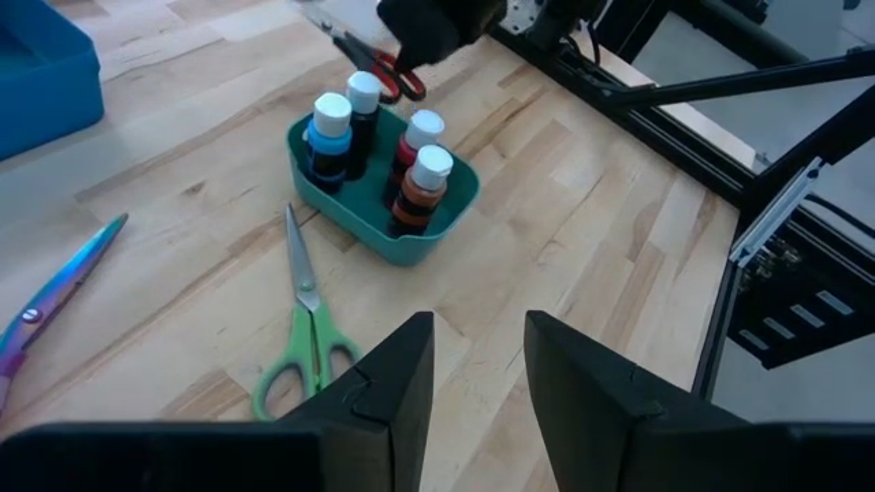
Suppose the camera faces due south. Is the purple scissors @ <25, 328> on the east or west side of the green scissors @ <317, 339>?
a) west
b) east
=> b) east
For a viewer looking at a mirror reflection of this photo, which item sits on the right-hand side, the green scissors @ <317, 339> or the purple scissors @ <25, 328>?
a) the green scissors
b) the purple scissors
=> b) the purple scissors
